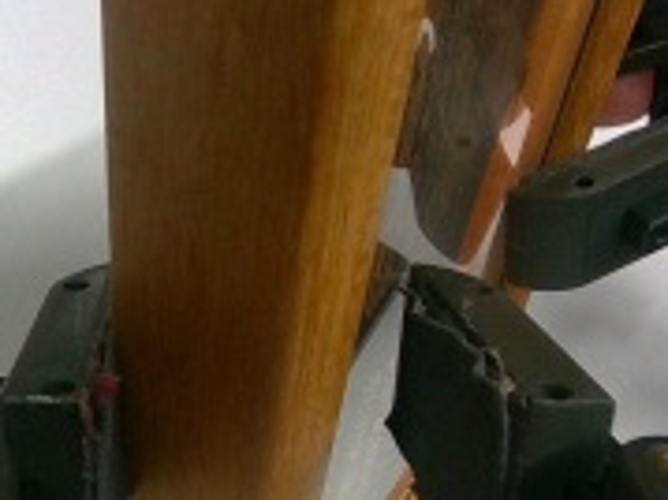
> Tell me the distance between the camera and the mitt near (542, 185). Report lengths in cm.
no mitt in this image
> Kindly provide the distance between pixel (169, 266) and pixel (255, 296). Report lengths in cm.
1.0 centimeters
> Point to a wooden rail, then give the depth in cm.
(244, 233), 6.9 centimeters
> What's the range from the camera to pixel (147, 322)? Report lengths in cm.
7.9 centimeters
